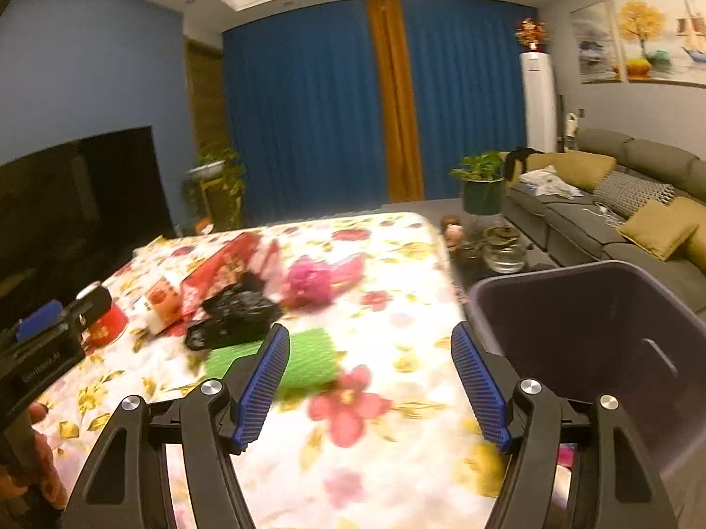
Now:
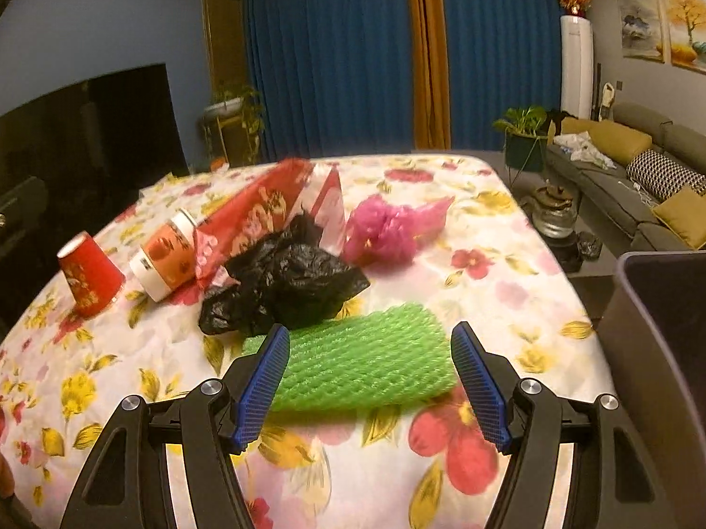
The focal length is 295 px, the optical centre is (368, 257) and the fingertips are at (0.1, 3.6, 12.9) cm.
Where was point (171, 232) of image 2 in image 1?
[165, 284]
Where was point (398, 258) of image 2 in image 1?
[320, 300]
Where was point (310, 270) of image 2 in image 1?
[248, 305]
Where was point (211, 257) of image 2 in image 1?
[193, 301]
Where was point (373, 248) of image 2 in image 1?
[303, 293]
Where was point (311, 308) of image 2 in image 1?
[250, 328]
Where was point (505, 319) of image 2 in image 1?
[390, 337]
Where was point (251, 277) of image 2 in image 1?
[216, 312]
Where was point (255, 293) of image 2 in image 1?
[219, 321]
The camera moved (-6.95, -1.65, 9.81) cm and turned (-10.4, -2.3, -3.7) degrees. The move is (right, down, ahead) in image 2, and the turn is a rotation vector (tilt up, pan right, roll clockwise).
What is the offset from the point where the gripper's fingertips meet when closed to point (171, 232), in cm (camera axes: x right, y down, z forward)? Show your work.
Same point in image 1: (165, 284)
Lens distortion: too large to triangulate
Depth by eye ≈ 23.1 cm
Right of the camera ≈ -18.5 cm
Down from the camera ≈ -2.4 cm
Offset = (right, down, depth) - fingertips = (-18.5, -2.4, 23.1) - (0.1, 3.6, 12.9) = (-18.6, -6.0, 10.2) cm
Between the fingers? no
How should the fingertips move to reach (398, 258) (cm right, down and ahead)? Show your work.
Same point in image 1: (320, 300)
Lens distortion: small
With the camera's turn undone = (320, 300) rotated by (10.4, 2.3, 3.7) degrees = (332, 243)
Parallax in x = 332 - 398 = -66 px
Pixels from centre = 332 - 368 = -36 px
Depth = (focal length × move right - pixels from centre × move ahead) / parallax = (295 × (-6.95) - (-36) × 9.81) / (-66) = (-2050.25 - (-353.16)) / (-66) = -1697.09 / (-66) = 25.7 cm
Right of the camera = (x - centre x) × depth / focal length = (398 - 368) × 25.7 / 295 = 2.6 cm
Down from the camera = (y - centre y) × depth / focal length = (258 - 257) × 25.7 / 295 = 0.1 cm
Offset = (right, down, depth) - fingertips = (2.6, 0.1, 25.7) - (0.1, 3.6, 12.9) = (2.5, -3.5, 12.8) cm
Between the fingers? no
